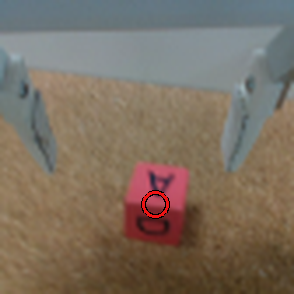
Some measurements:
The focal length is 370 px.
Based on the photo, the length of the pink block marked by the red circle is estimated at 4 centimetres.
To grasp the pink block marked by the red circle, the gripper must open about 3 centimetres.
